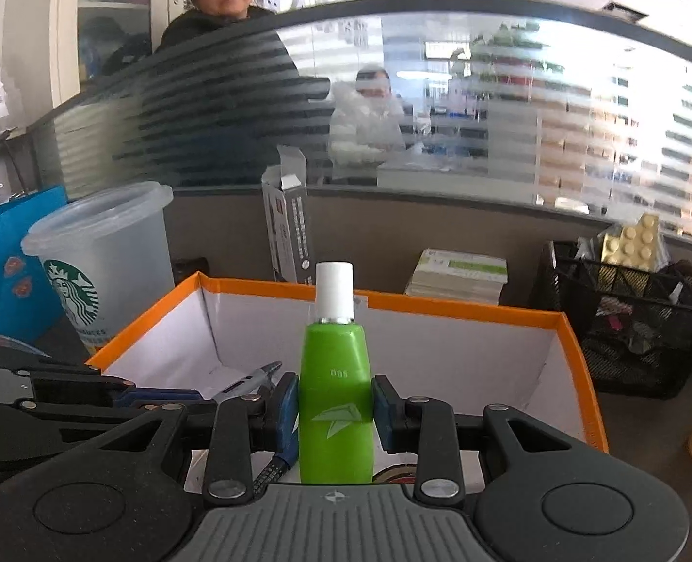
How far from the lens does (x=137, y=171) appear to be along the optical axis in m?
0.512

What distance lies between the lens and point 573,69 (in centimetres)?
25.5

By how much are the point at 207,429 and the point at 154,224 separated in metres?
0.265

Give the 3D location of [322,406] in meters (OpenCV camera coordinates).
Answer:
(-0.008, 0.044, 0.123)

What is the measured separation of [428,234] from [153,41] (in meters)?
1.006

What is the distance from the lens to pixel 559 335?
7.96 inches

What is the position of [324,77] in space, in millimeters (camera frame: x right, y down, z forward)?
(-22, -223, 352)

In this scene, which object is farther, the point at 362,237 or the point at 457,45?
the point at 362,237

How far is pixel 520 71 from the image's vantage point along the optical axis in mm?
279

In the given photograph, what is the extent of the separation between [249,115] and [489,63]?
28.2 cm

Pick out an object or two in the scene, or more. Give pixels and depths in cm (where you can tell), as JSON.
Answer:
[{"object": "white cap", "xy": [334, 291], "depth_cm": 13.6}, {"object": "pen", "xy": [249, 380]}, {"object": "black mesh basket", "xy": [631, 314]}]

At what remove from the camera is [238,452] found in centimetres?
6.6

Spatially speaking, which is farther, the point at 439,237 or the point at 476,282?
the point at 439,237

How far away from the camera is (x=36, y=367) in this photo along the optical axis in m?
0.136

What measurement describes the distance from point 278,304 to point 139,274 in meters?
0.132

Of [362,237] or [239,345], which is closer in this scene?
[239,345]

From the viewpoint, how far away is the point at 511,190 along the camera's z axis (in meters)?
0.338

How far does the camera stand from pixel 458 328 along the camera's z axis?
0.231 metres
